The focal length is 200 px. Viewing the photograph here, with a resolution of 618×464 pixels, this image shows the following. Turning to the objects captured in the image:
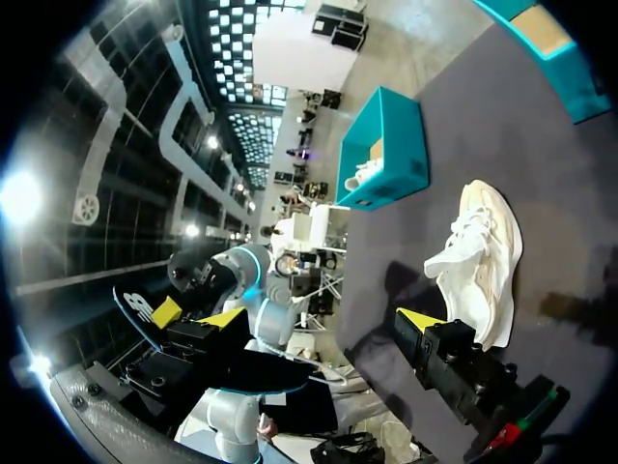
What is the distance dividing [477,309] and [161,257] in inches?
263.40

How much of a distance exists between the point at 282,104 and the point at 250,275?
7.184 m

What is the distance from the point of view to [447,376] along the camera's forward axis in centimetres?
5.0

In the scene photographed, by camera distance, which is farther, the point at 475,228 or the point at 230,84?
the point at 230,84

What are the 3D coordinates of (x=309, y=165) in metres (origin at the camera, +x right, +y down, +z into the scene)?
(-0.445, -2.475, 6.712)

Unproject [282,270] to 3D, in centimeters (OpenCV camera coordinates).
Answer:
(-66.1, 53.9, 330.1)

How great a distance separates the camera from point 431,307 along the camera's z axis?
0.398 meters

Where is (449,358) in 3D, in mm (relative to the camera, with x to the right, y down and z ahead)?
(48, 46, 56)

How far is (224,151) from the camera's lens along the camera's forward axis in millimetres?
6531

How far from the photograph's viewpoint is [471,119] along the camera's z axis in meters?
0.296

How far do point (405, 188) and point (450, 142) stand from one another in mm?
181

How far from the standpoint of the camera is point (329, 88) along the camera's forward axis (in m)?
4.797

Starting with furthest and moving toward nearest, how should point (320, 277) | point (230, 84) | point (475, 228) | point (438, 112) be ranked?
point (230, 84), point (320, 277), point (438, 112), point (475, 228)

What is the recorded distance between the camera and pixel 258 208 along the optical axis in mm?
7188

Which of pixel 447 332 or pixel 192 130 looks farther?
pixel 192 130

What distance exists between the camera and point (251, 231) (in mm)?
7114

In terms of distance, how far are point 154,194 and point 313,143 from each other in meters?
5.242

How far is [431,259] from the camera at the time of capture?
22.6cm

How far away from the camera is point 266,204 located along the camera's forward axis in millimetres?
6793

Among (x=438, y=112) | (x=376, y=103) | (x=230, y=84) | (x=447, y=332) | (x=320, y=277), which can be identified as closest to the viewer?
(x=447, y=332)

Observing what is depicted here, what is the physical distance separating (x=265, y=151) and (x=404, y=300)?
26.001 ft

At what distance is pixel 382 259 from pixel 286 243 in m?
2.325

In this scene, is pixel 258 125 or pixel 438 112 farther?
pixel 258 125
